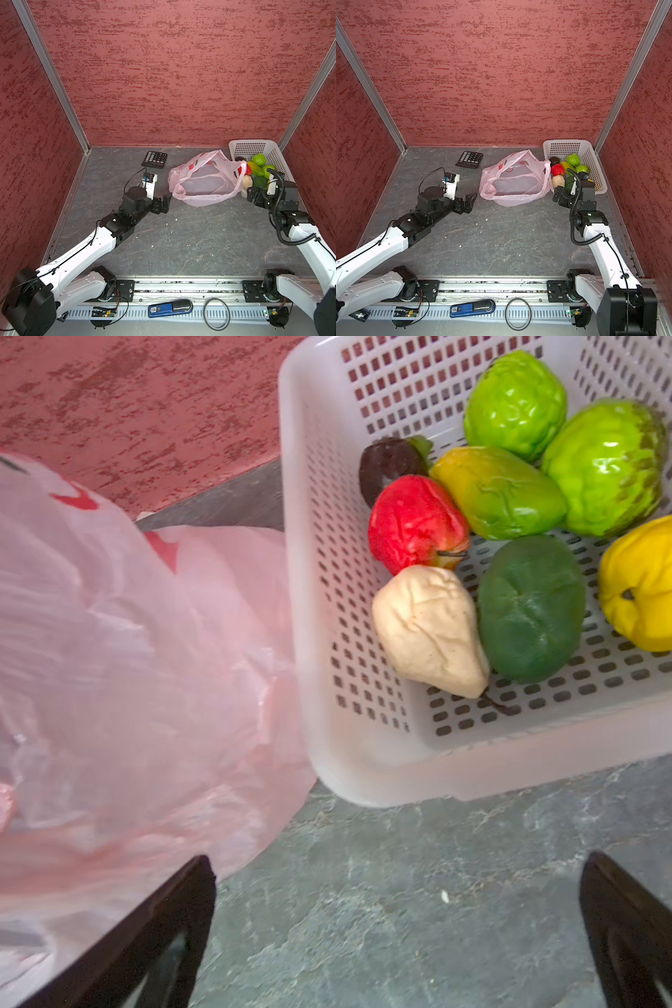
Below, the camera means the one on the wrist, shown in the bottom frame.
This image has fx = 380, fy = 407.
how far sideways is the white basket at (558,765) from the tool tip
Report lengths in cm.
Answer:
That's 6.3 cm right.
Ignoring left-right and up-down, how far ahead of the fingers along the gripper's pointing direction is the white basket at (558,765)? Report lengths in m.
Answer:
Roughly 0.047 m ahead of the tips.
